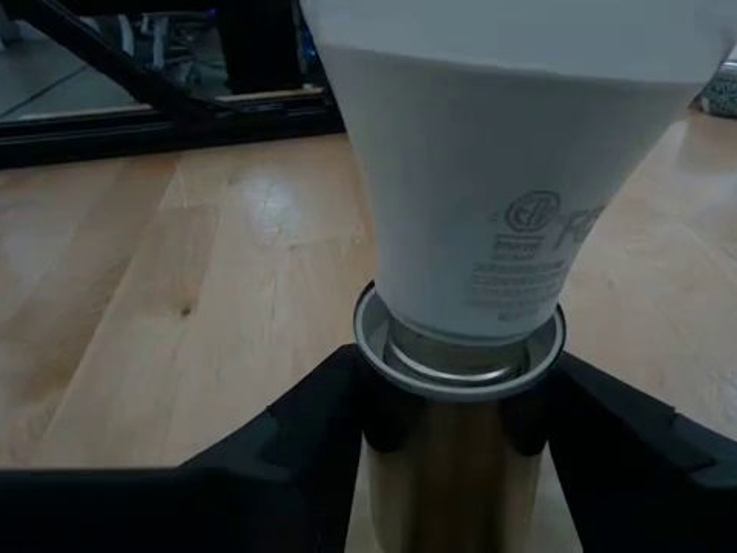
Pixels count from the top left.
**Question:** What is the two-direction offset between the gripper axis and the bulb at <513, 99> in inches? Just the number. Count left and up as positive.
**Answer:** [-0.1, 2.2]

